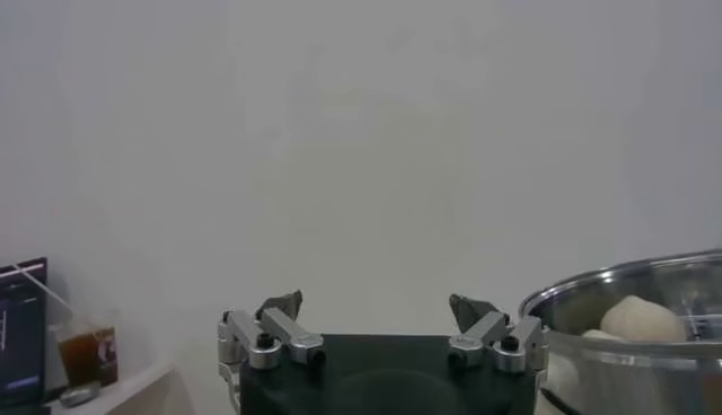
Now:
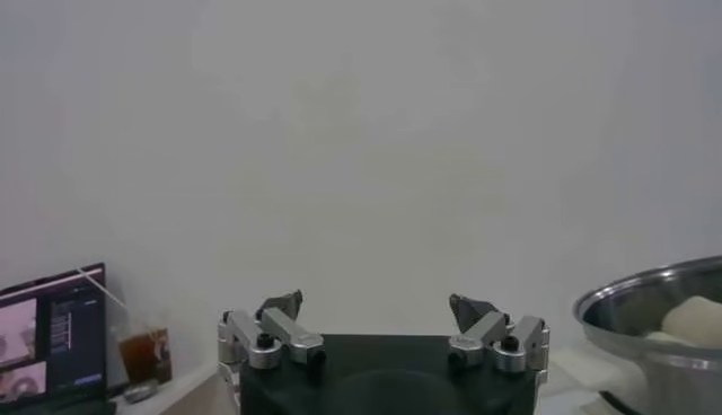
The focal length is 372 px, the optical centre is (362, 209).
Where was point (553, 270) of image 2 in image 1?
[507, 270]
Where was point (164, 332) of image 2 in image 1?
[110, 331]
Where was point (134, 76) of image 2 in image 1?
[84, 60]
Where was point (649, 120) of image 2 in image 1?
[599, 128]
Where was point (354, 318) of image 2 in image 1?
[312, 317]
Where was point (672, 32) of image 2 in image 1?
[621, 47]
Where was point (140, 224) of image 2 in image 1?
[87, 218]
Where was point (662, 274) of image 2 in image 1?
[602, 275]
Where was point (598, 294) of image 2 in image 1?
[543, 295]
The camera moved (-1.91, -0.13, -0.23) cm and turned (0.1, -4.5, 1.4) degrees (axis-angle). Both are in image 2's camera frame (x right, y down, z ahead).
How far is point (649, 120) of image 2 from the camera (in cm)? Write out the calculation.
Match in image 1: (599, 128)
Lens distortion: small
Corrected for the turn = (599, 128) rotated by (-0.1, 4.5, -1.4) degrees = (640, 118)
Disparity in x = 640 - 649 = -9 px, too small to triangulate
Estimated depth ≈ 63.8 cm
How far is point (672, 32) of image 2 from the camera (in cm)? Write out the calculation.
Match in image 1: (621, 47)
Lens distortion: small
Corrected for the turn = (621, 47) rotated by (-0.1, 4.5, -1.4) degrees = (662, 31)
Disparity in x = 662 - 672 = -10 px
Pixels from centre = 662 - 362 = 300 px
Depth = (focal length · move right - pixels from centre · move ahead) / disparity = (372 · (-1.91) - 300 · (-0.23)) / (-10) = (-710.52 - (-69)) / (-10) = -641.52 / (-10) = 64.2 cm
